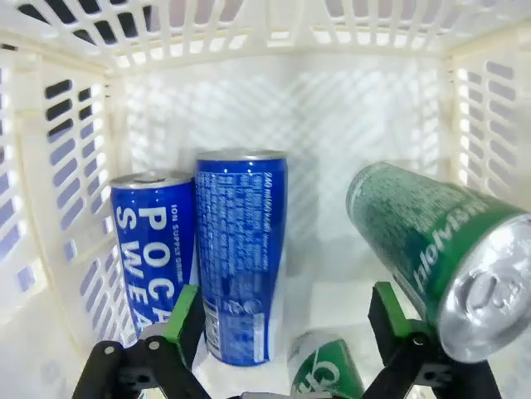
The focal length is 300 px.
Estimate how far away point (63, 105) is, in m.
0.13
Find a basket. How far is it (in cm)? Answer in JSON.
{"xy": [117, 87], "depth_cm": 17.4}
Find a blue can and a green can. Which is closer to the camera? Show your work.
Blue can: pixel (241, 183), depth ≈ 13.6 cm
Green can: pixel (454, 244), depth ≈ 7.7 cm
Comparison: 7.7 < 13.6
Answer: green can
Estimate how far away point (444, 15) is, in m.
0.10
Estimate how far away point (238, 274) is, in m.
0.15
